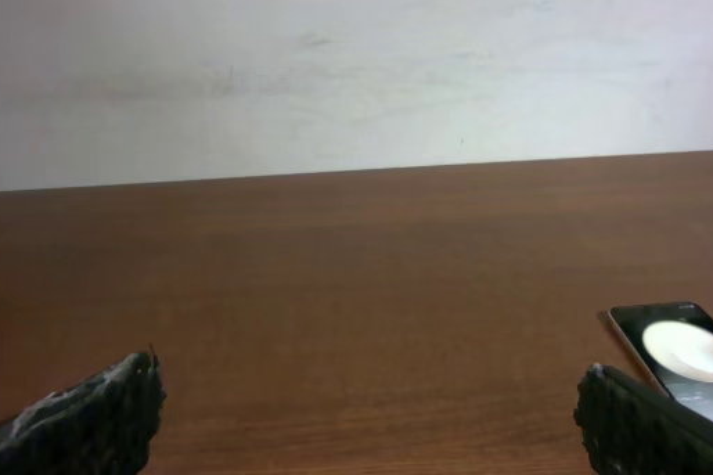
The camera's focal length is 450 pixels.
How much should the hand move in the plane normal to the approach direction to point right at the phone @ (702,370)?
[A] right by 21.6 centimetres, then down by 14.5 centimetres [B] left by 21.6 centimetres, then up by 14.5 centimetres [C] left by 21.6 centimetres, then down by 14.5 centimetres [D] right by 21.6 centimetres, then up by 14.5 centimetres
[A]
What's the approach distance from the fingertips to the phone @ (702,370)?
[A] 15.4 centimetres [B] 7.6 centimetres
[A]
